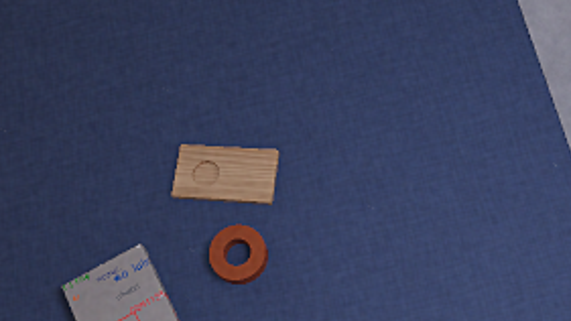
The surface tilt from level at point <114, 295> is 0 deg.
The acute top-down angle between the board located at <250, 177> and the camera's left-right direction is 7 deg.
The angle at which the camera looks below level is 66 deg.
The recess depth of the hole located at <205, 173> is 0.3 in.
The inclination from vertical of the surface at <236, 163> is 90 deg.
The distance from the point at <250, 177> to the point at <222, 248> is 3.7 in.
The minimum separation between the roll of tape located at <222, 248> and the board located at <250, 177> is 1.3 in.
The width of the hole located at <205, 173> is 1.3 in.
